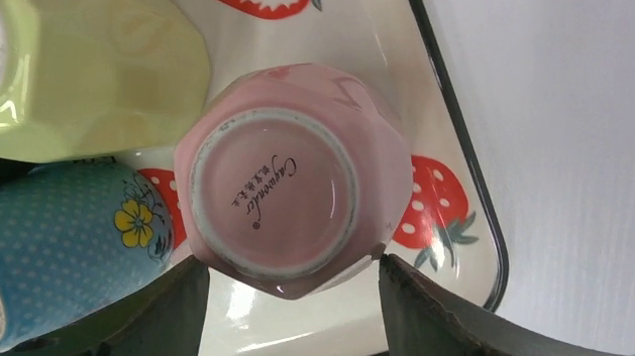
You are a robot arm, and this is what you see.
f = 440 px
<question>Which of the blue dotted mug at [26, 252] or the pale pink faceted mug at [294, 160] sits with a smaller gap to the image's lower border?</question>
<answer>The blue dotted mug.</answer>
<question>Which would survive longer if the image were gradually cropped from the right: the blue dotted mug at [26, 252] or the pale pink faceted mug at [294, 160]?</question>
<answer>The blue dotted mug.</answer>
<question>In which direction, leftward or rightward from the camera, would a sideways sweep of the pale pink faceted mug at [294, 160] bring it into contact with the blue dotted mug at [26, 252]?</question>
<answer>Leftward.</answer>
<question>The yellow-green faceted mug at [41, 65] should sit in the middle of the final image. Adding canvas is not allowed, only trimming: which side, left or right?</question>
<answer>Right.</answer>
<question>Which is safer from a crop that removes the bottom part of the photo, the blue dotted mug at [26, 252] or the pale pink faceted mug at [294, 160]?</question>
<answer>The pale pink faceted mug.</answer>
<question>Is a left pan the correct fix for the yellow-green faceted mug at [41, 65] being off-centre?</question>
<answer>Yes.</answer>
